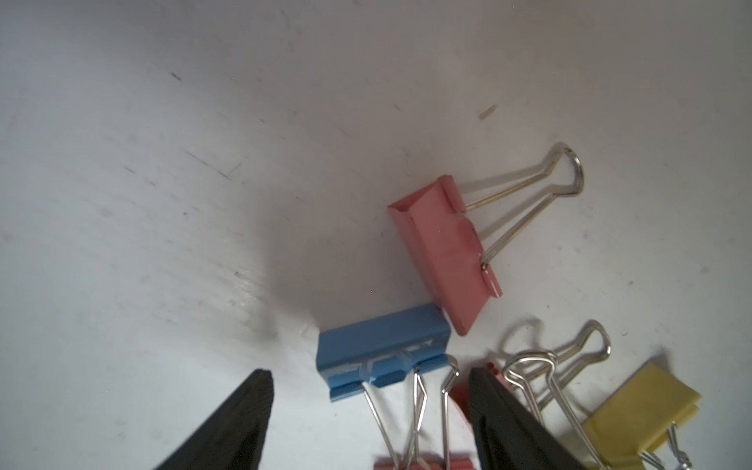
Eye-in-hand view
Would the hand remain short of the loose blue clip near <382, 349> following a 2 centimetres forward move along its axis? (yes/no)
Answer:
no
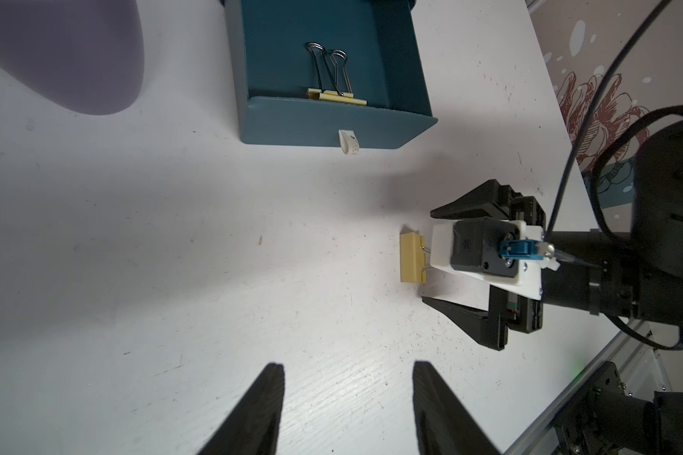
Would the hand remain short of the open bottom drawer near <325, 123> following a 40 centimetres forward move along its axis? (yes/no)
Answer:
no
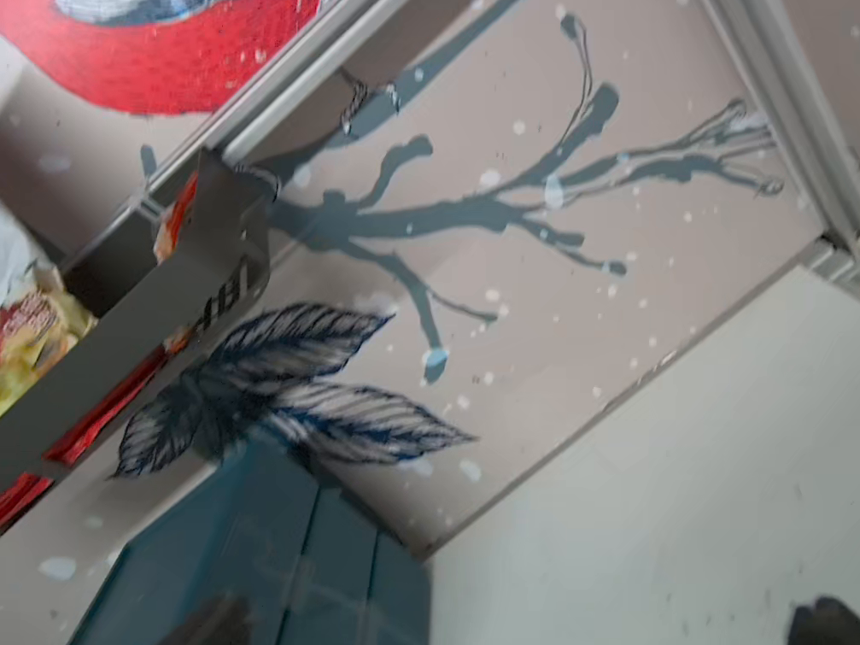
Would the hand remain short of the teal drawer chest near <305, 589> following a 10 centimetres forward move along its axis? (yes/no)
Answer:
yes
